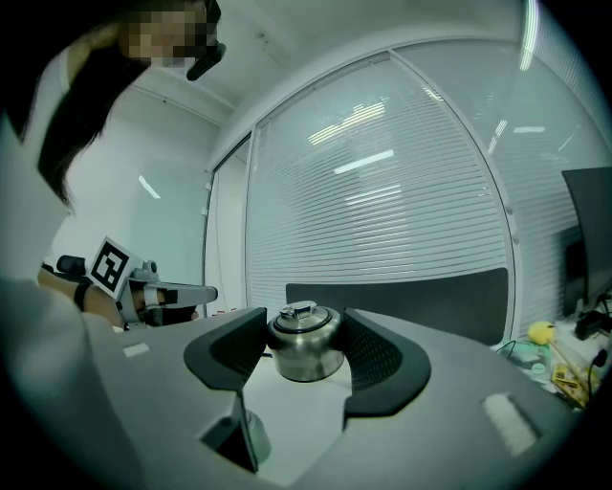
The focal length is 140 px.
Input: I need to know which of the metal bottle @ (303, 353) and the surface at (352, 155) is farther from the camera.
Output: The surface at (352, 155).
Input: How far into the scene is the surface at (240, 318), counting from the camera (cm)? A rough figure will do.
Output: Roughly 7 cm.
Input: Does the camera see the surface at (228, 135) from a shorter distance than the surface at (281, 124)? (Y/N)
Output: N.
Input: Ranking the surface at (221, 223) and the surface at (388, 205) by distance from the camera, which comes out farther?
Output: The surface at (221, 223).
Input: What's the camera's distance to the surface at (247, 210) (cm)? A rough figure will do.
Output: Roughly 96 cm.
